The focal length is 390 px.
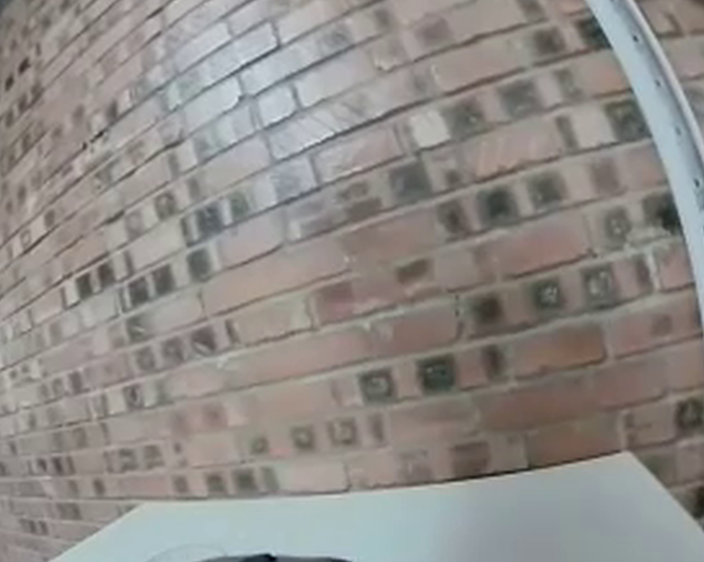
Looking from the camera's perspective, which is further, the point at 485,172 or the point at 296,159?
the point at 296,159

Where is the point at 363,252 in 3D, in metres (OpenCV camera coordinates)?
(0.016, -0.038, 0.533)

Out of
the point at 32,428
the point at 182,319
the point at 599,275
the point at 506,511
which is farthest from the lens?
the point at 32,428

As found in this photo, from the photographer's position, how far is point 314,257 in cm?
55.1

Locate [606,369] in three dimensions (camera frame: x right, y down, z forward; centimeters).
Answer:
(31.7, 9.4, 44.8)

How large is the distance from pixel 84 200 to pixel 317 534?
2.461 ft

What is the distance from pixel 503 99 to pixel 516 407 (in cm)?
38.6

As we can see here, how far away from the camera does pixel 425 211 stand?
515 millimetres

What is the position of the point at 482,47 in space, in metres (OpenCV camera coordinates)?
(0.178, -0.310, 0.504)

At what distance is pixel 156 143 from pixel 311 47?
1.009ft

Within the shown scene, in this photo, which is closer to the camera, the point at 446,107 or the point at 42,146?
the point at 446,107

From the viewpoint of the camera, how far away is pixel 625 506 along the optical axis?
1.059 feet

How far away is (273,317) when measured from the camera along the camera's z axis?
56.2cm

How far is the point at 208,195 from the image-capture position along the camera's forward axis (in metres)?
0.602

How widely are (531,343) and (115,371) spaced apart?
70.3 centimetres

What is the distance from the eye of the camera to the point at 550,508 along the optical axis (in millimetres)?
359

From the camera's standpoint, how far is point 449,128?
512 millimetres

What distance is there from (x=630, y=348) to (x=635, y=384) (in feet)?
0.148

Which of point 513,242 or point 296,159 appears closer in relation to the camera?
point 513,242

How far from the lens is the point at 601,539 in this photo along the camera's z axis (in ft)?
0.930

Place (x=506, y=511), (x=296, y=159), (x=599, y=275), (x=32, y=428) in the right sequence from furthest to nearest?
(x=32, y=428)
(x=296, y=159)
(x=599, y=275)
(x=506, y=511)

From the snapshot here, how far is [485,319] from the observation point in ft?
1.605

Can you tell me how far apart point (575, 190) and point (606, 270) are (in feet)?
0.333
